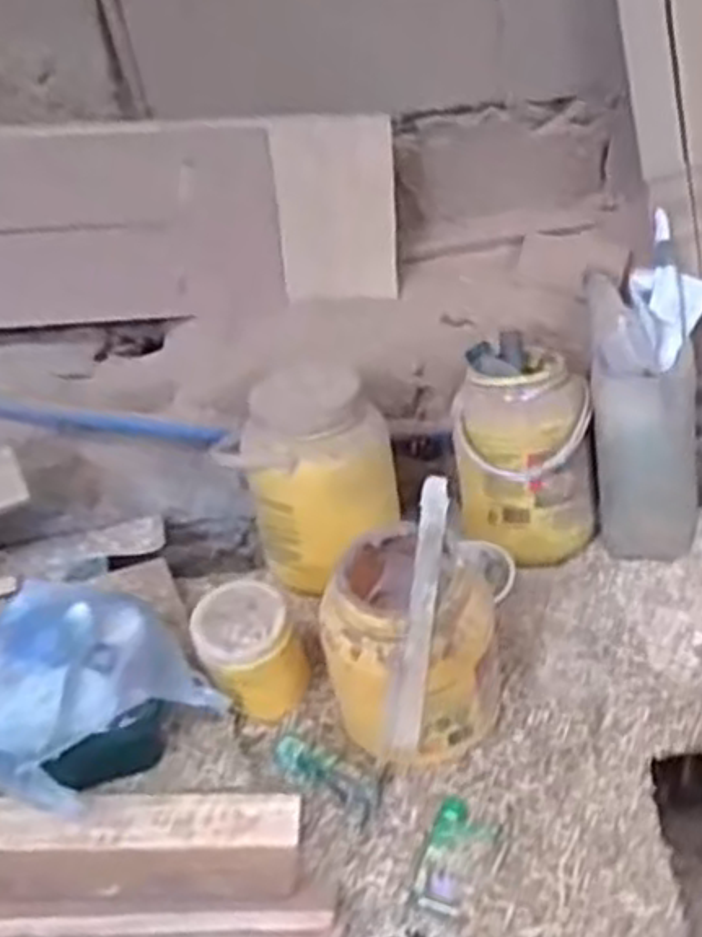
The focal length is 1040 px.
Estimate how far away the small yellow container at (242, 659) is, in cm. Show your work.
Endpoints: (225, 581), (276, 724)
Physical size ≈ 14.7 cm
Size in pixels = √((276 - 225)² + (724 - 581)²) = 152 px
Depth = focal length · physical size / size in pixels = 1040 · 14.7 / 152 = 100.6 cm
